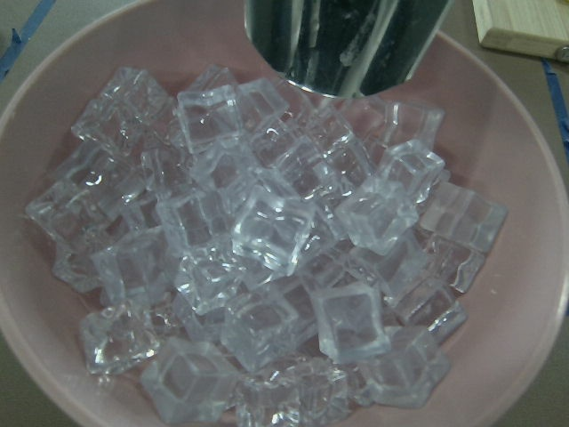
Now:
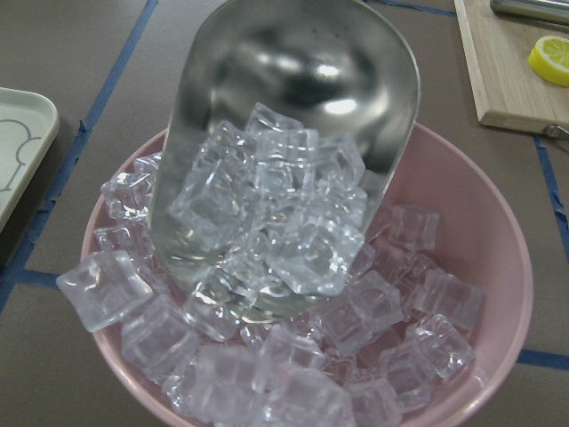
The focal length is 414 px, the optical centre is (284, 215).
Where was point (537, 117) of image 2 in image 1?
[547, 37]
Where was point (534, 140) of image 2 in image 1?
[543, 65]
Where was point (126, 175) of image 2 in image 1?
moved
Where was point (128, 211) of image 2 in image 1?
moved
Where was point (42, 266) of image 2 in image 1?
out of view
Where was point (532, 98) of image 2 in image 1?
[543, 16]
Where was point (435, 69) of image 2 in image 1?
out of view
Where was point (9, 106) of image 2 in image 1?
out of view
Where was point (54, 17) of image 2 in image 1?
out of view
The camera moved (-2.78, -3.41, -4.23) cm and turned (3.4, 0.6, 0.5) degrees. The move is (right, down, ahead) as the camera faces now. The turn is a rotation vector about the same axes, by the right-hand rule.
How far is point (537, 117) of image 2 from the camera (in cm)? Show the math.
Same point in image 1: (547, 37)
Lens distortion: small
Without the rotation = (547, 37) rotated by (-3.4, -0.6, -0.5) degrees = (534, 64)
Disparity in y = 64 - 117 = -53 px
Pixels from centre = 64 - 215 = -151 px
Depth = (focal length * move down - pixels from centre * move ahead) / disparity = (414 * (-3.41) - (-151) * (-4.23)) / (-53) = (-1411.74 - 638.73) / (-53) = -2050.47 / (-53) = 38.7 cm
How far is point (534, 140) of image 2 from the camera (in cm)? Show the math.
Same point in image 1: (543, 65)
Lens distortion: small
Without the rotation = (543, 65) rotated by (-3.4, -0.6, -0.5) degrees = (531, 91)
Disparity in y = 91 - 140 = -49 px
Pixels from centre = 91 - 215 = -124 px
Depth = (focal length * move down - pixels from centre * move ahead) / disparity = (414 * (-3.41) - (-124) * (-4.23)) / (-49) = (-1411.74 - 524.52) / (-49) = -1936.26 / (-49) = 39.5 cm
